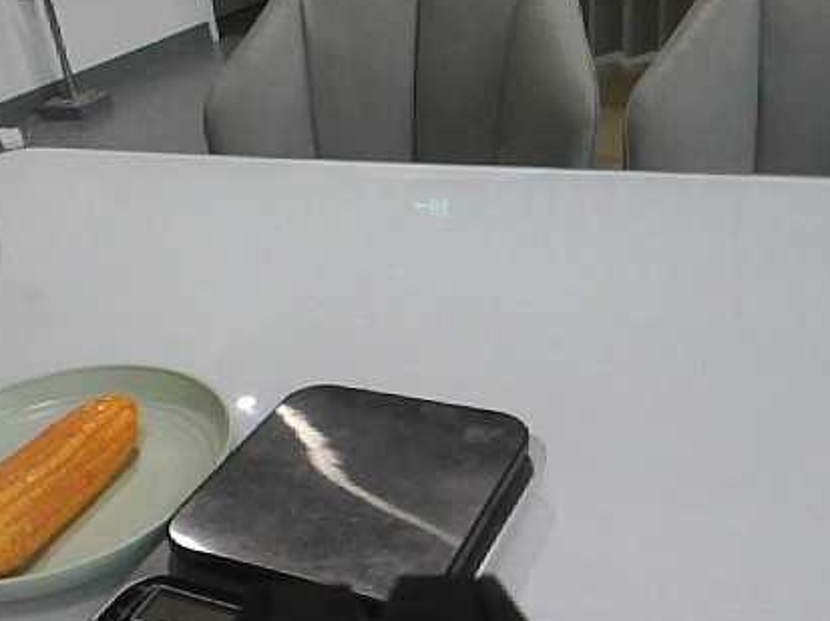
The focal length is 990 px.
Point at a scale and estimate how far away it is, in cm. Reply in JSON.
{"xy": [358, 489], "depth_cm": 45.2}
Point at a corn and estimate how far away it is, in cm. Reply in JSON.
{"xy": [9, 513], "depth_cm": 47.0}
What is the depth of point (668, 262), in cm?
70.3
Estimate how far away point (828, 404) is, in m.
0.530
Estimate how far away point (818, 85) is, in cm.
103.2
